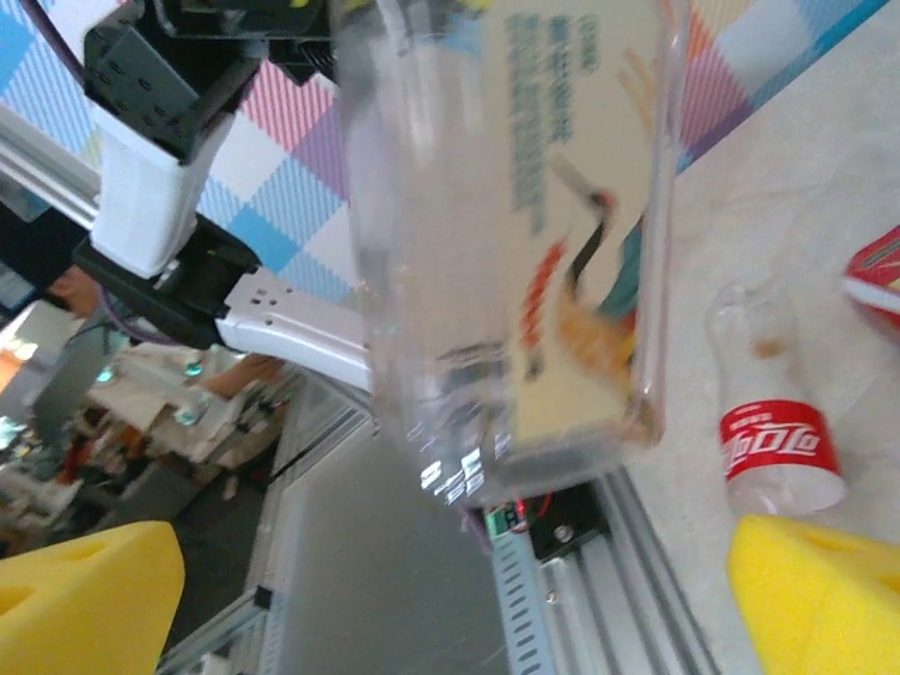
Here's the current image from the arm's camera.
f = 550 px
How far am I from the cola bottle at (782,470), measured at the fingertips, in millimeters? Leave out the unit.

292

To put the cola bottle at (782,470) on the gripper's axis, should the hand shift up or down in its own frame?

down

